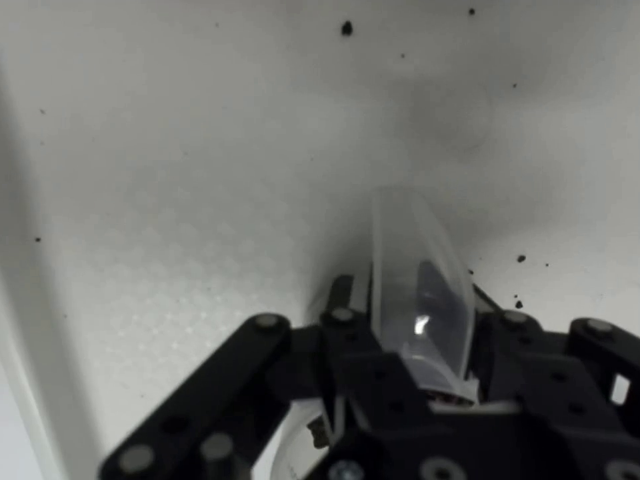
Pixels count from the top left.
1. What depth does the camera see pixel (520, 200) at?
Approximately 21.4 centimeters.
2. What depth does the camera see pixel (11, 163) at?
Approximately 20.2 centimeters.
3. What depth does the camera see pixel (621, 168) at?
Approximately 20.9 centimeters.
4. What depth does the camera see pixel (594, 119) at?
Approximately 20.2 centimeters.
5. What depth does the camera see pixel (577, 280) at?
Approximately 22.8 centimeters.
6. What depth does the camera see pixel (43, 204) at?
Approximately 20.9 centimeters.
